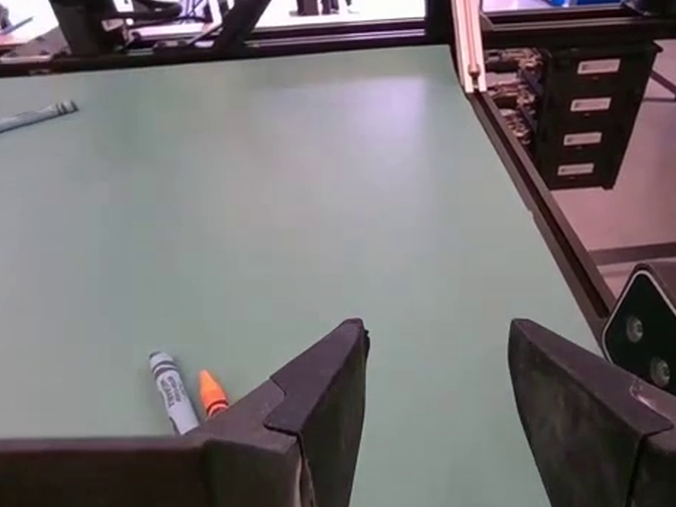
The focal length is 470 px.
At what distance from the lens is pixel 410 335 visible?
0.206 metres

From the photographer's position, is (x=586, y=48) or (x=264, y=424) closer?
(x=264, y=424)

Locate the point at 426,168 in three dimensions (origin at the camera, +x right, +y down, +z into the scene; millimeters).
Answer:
(58, -56, 306)

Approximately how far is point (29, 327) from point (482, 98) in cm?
34.2

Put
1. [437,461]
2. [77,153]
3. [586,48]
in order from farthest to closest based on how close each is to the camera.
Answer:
[586,48], [77,153], [437,461]

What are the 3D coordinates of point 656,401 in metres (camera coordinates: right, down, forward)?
(0.045, 0.021, 0.061)

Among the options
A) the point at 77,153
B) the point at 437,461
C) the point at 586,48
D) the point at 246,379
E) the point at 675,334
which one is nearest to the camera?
the point at 675,334

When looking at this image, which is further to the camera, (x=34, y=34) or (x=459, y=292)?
(x=34, y=34)

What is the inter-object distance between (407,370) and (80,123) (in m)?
0.358

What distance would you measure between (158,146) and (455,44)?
0.878 feet

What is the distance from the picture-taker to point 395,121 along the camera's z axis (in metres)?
0.359

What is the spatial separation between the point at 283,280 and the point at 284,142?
145 millimetres

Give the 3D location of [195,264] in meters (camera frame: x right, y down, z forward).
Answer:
(-0.075, 0.006, 0.261)

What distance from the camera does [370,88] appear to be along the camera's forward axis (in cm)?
40.9

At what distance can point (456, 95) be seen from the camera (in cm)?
38.4

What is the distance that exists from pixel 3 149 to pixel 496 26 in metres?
0.450

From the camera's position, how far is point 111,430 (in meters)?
0.190

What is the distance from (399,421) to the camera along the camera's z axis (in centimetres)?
17.5

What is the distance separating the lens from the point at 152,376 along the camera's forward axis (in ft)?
0.682

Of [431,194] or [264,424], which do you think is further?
[431,194]

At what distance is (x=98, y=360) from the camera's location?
0.715 feet

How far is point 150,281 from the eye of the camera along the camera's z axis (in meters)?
0.254

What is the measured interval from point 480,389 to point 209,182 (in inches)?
8.79
